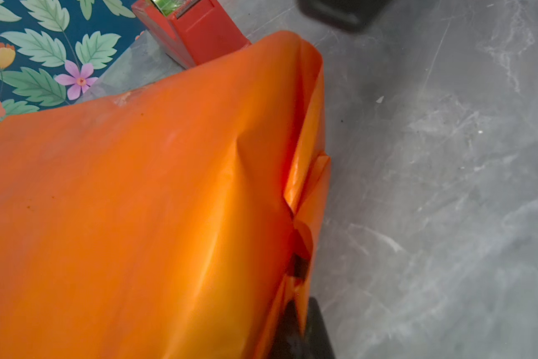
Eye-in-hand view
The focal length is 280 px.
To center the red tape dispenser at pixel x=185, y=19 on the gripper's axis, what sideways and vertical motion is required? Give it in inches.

left 3.9 in, then up 3.0 in

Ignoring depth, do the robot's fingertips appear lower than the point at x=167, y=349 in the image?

no

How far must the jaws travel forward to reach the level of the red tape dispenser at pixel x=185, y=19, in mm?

208 mm

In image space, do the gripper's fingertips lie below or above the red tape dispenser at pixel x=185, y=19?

below

